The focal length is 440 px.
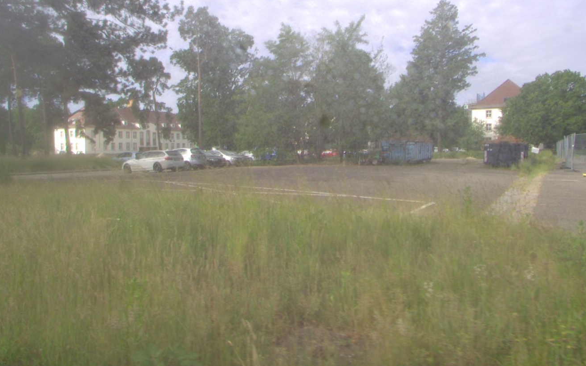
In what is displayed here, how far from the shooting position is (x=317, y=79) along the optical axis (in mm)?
32923

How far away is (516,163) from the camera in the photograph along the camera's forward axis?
28.2 meters

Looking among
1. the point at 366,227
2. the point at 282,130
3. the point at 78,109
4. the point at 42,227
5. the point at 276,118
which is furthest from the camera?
the point at 78,109

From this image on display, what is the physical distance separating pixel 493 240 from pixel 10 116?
90.3 m

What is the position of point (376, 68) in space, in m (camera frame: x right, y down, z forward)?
(6.03, -7.94, 31.15)

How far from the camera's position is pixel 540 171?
25.1 meters

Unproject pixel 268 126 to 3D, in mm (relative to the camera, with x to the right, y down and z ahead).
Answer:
(-1958, -4339, 35003)

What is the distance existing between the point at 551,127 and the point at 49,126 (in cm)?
8643

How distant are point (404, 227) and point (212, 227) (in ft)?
7.82

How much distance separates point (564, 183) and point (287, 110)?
67.3ft

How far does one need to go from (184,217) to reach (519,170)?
25176 millimetres

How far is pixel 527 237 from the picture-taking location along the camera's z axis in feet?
17.6

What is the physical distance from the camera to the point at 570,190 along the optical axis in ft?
48.6

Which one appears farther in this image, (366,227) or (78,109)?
(78,109)

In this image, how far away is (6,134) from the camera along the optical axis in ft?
245

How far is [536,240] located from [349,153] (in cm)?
2659

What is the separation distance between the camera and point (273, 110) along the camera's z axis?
3415 centimetres

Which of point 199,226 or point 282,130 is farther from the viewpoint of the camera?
point 282,130

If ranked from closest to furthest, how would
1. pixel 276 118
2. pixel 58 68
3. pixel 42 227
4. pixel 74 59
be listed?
pixel 42 227
pixel 74 59
pixel 58 68
pixel 276 118

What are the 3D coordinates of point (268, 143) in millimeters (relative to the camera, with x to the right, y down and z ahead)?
(-1952, -3040, 34906)

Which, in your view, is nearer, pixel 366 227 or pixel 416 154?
pixel 366 227

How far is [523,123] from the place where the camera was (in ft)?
222

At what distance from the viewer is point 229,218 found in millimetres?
5886
